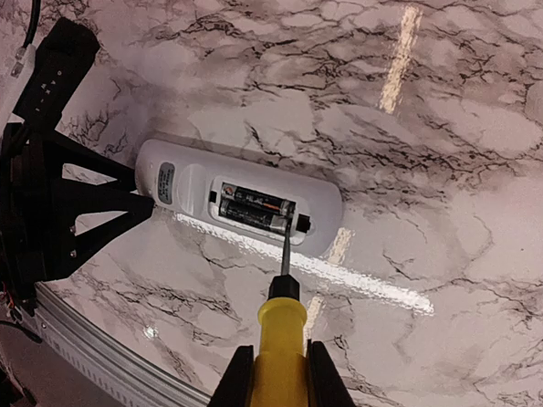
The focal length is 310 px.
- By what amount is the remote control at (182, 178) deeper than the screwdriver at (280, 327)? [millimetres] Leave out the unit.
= 86
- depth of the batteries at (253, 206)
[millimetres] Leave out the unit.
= 179
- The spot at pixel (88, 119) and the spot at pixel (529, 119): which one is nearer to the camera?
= spot at pixel (529, 119)
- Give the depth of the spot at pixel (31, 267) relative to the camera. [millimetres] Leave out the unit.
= 129
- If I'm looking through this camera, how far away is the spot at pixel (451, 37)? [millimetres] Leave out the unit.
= 138
